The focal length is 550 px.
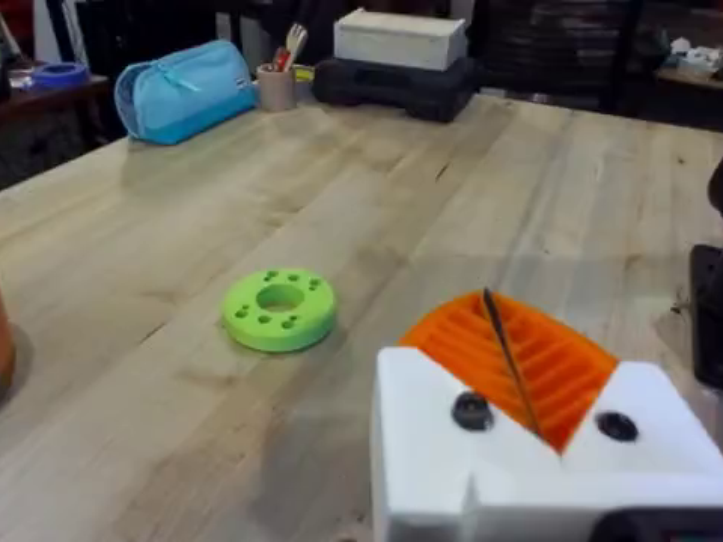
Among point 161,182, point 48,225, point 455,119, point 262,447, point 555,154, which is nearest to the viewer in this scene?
point 262,447

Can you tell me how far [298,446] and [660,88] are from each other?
1.670 m

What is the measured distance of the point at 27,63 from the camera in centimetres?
139.3

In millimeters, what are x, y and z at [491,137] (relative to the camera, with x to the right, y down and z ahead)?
(184, -188, 781)

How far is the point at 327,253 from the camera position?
0.520m

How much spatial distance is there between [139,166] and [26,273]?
0.231 meters

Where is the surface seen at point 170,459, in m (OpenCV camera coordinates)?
(-0.115, 0.114, 0.327)

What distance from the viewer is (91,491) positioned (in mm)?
308

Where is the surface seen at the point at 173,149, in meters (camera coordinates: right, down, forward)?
(-0.245, -0.158, 0.713)

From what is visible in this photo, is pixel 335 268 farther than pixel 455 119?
No

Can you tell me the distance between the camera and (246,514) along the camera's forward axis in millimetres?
300

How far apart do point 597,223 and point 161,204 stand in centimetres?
46.4

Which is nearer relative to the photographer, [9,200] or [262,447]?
[262,447]

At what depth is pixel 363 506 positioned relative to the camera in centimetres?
30.7

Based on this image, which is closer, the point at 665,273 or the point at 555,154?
the point at 665,273

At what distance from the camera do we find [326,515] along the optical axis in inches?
11.87

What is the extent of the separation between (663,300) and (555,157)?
11.97 inches

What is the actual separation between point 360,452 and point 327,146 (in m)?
0.487

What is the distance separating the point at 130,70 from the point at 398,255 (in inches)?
17.64

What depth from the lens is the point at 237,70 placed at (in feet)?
2.677

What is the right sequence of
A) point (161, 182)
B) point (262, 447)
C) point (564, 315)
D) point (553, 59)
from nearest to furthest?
point (262, 447), point (564, 315), point (161, 182), point (553, 59)

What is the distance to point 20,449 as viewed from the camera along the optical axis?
1.079 ft

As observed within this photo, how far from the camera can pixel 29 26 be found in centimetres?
190.8
